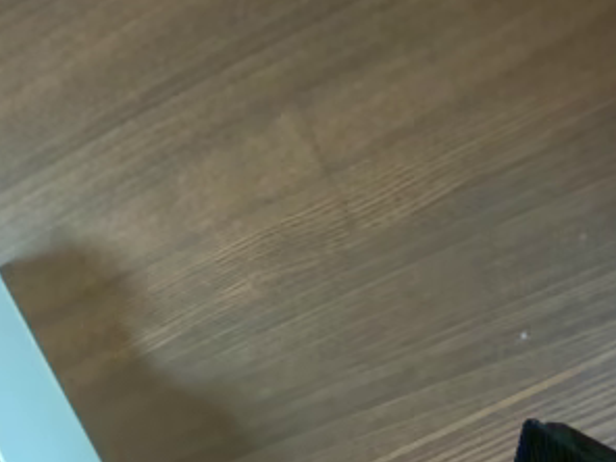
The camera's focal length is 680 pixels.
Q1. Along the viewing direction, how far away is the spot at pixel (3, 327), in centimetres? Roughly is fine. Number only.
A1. 42

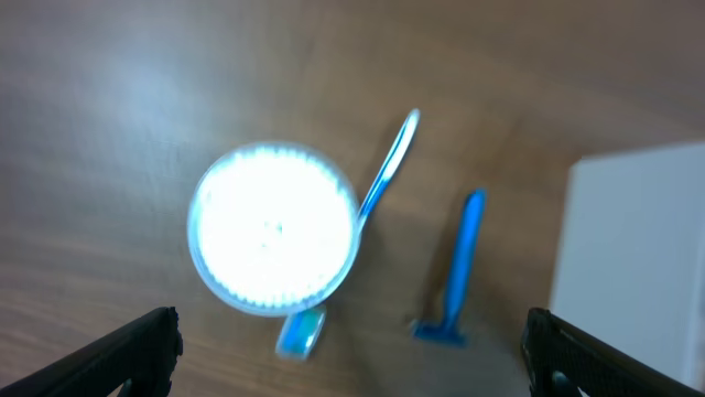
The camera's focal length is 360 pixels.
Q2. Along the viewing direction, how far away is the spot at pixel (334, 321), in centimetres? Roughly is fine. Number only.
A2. 26

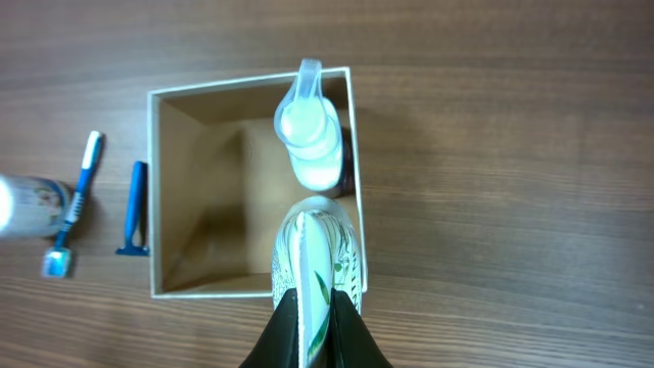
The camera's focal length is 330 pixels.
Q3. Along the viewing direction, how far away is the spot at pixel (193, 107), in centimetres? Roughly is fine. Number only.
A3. 34

